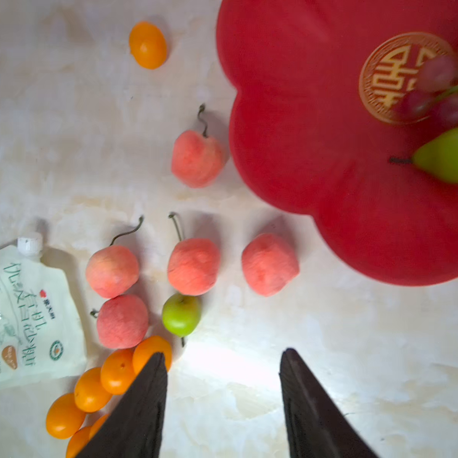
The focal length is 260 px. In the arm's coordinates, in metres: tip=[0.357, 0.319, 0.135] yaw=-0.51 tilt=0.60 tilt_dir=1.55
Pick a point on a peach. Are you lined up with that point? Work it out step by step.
Peach: pixel (270, 263)
Spot straight below the gripper: (266, 292)
Gap right in the picture: about 0.008 m
Gap up in the picture: about 0.026 m
Picture right, in the arm's axes = (cos(yaw), sin(yaw)) = (cos(-0.51), sin(-0.51)) = (0.873, -0.488)
Picture up, in the arm's axes = (-sin(yaw), cos(yaw)) = (0.488, 0.873)
Move = gap right * picture right + gap up * picture up = 0.008 * (0.873, -0.488) + 0.026 * (0.488, 0.873) = (0.020, 0.019) m
New position = tip + move = (0.357, 0.319) + (0.020, 0.019) = (0.377, 0.338) m
Length of the move = sqrt(0.020^2 + 0.019^2) = 0.028 m
Lined up (within 0.02 m)? 0.028 >= 0.02, so no
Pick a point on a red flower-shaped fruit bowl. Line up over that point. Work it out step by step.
Red flower-shaped fruit bowl: pixel (313, 58)
Spot straight below the gripper: (266, 292)
Gap right in the picture: about 0.040 m
Gap up in the picture: about 0.169 m
Picture right, in the arm's axes = (cos(yaw), sin(yaw)) = (cos(-0.51), sin(-0.51)) = (0.873, -0.488)
Picture up, in the arm's axes = (-sin(yaw), cos(yaw)) = (0.488, 0.873)
Move = gap right * picture right + gap up * picture up = 0.040 * (0.873, -0.488) + 0.169 * (0.488, 0.873) = (0.117, 0.128) m
New position = tip + move = (0.357, 0.319) + (0.117, 0.128) = (0.474, 0.447) m
Length of the move = sqrt(0.117^2 + 0.128^2) = 0.173 m
Lined up to begin with (within 0.02 m)? 0.173 >= 0.02, so no
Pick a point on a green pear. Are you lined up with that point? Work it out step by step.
Green pear: pixel (453, 158)
Spot straight below the gripper: (266, 292)
Gap right in the picture: about 0.116 m
Gap up in the picture: about 0.086 m
Picture right, in the arm's axes = (cos(yaw), sin(yaw)) = (cos(-0.51), sin(-0.51)) = (0.873, -0.488)
Picture up, in the arm's axes = (-sin(yaw), cos(yaw)) = (0.488, 0.873)
Move = gap right * picture right + gap up * picture up = 0.116 * (0.873, -0.488) + 0.086 * (0.488, 0.873) = (0.143, 0.018) m
New position = tip + move = (0.357, 0.319) + (0.143, 0.018) = (0.500, 0.337) m
Length of the move = sqrt(0.143^2 + 0.018^2) = 0.144 m
Lined up (within 0.02 m)? 0.144 >= 0.02, so no
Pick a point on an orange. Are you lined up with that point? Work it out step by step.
Orange: pixel (147, 43)
Spot straight below the gripper: (266, 292)
Gap right in the picture: about -0.089 m
Gap up in the picture: about 0.191 m
Picture right, in the arm's axes = (cos(yaw), sin(yaw)) = (cos(-0.51), sin(-0.51)) = (0.873, -0.488)
Picture up, in the arm's axes = (-sin(yaw), cos(yaw)) = (0.488, 0.873)
Move = gap right * picture right + gap up * picture up = -0.089 * (0.873, -0.488) + 0.191 * (0.488, 0.873) = (0.016, 0.210) m
New position = tip + move = (0.357, 0.319) + (0.016, 0.210) = (0.373, 0.529) m
Length of the move = sqrt(0.016^2 + 0.210^2) = 0.211 m
Lined up (within 0.02 m)? 0.211 >= 0.02, so no
